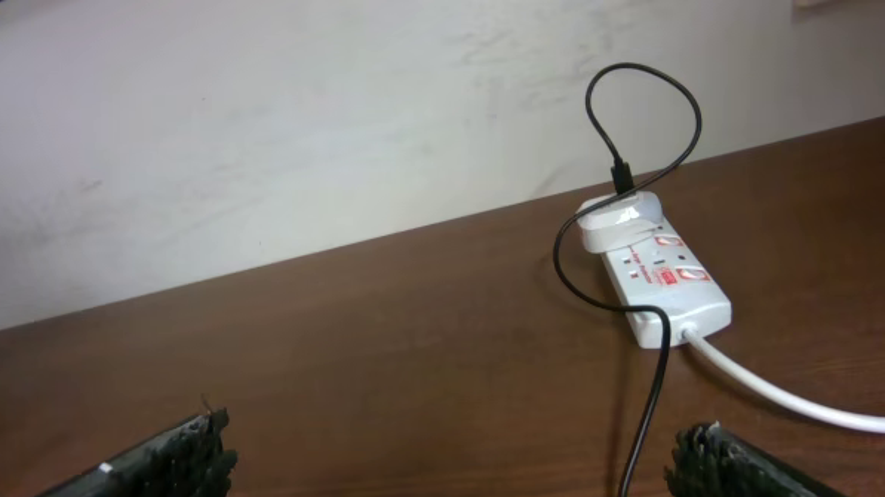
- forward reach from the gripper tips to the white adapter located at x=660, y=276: 25.7 cm.
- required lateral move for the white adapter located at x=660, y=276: Right.
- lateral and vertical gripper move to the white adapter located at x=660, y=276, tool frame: Right 15.2 cm / down 8.7 cm.
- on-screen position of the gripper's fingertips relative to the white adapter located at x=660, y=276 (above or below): Below.
